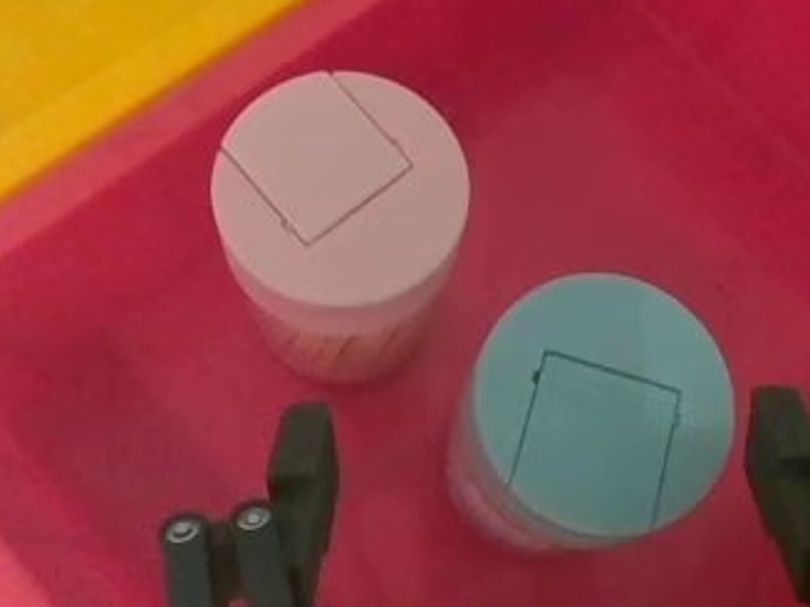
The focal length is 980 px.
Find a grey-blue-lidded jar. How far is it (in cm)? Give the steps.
Location: (593, 429)
Edges: (592, 276), (592, 546)
Apparent size = 546 - 276 = 270 px
Physical size ≈ 5.0 cm
Depth = focal length * physical size / apparent size = 980 * 5.0 / 270 = 18.1 cm
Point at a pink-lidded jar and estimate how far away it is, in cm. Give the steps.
Location: (340, 177)
Edges: (214, 176), (450, 267)
Apparent size = sqrt((450 - 214)^2 + (267 - 176)^2) = 253 px
Physical size ≈ 4.8 cm
Depth = focal length * physical size / apparent size = 980 * 4.8 / 253 = 18.6 cm
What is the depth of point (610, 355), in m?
0.183
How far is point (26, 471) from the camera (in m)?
0.230
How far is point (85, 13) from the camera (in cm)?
28.1
